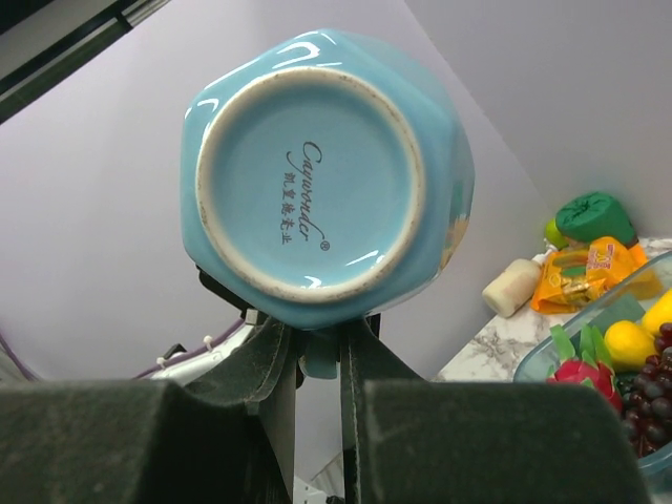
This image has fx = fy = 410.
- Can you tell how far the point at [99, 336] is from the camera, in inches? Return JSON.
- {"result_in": 30.2}
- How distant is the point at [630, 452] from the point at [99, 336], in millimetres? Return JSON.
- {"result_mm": 885}
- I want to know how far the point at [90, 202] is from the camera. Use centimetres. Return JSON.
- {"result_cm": 74.5}
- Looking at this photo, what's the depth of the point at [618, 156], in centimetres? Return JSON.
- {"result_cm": 73.6}
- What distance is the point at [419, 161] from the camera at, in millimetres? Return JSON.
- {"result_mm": 84}
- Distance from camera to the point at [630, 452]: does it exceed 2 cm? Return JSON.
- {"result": true}
